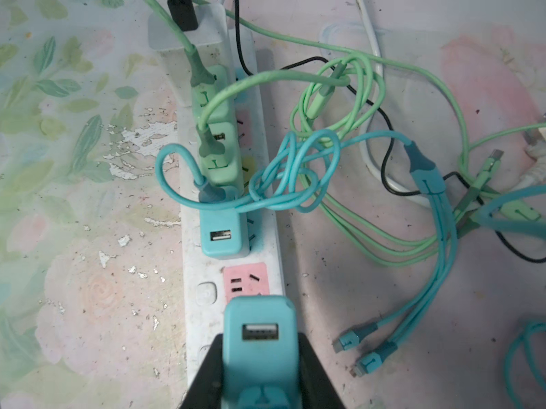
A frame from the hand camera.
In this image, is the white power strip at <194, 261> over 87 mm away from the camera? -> yep
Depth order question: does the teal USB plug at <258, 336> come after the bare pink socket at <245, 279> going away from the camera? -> nope
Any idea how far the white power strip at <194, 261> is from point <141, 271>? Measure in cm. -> It's about 6.8 cm.
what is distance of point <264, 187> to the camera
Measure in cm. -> 13.8 cm or so.
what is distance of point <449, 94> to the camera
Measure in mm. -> It's about 223 mm away.
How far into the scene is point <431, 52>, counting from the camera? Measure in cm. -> I'd say 25.6 cm.
